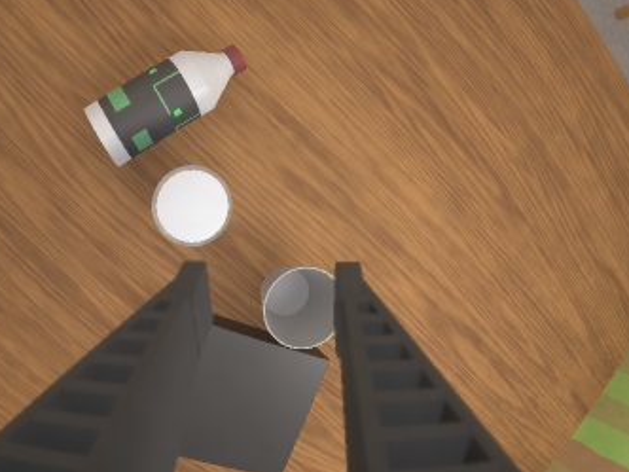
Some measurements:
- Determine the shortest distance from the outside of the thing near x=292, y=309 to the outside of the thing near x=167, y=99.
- around 17.2 cm
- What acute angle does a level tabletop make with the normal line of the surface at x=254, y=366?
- around 90°
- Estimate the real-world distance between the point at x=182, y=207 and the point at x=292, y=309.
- around 21.0 cm
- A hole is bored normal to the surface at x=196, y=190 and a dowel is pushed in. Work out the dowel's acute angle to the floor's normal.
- around 0°
